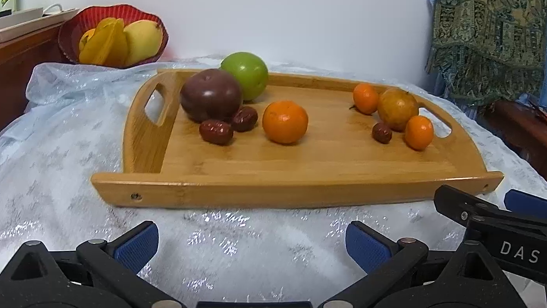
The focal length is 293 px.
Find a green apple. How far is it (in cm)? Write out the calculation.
Pixel: (244, 69)
Edges: (233, 53), (262, 93)
Span in the image = sqrt((262 - 233)^2 + (93 - 53)^2) = 49 px
Physical span ≈ 5.9 cm
Distance from the camera = focal length * physical span / span in the image = 293 * 5.9 / 49 = 35.3 cm
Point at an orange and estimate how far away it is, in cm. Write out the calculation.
Pixel: (285, 121)
Edges: (262, 122), (308, 122)
Span in the image = 308 - 262 = 46 px
Physical span ≈ 4.2 cm
Distance from the camera = focal length * physical span / span in the image = 293 * 4.2 / 46 = 26.8 cm
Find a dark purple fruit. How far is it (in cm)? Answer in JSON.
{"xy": [210, 95], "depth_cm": 27.5}
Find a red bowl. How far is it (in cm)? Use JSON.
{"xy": [71, 34], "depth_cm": 45.0}
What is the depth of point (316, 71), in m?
0.592
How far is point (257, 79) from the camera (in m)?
0.328
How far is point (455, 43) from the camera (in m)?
0.577
